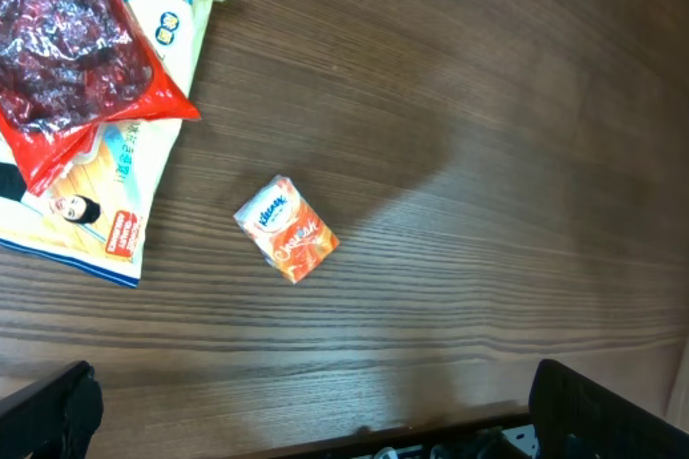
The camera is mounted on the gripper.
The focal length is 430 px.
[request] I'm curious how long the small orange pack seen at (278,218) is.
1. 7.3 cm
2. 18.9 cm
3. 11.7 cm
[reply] 1
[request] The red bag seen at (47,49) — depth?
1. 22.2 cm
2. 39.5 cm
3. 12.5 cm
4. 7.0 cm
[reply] 1
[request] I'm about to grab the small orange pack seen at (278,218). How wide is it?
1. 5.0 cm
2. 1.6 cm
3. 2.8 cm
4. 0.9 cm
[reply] 1
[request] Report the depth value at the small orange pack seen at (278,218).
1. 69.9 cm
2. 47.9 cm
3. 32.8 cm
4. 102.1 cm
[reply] 3
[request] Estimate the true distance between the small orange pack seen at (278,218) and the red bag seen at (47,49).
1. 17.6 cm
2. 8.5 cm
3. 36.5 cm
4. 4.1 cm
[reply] 1
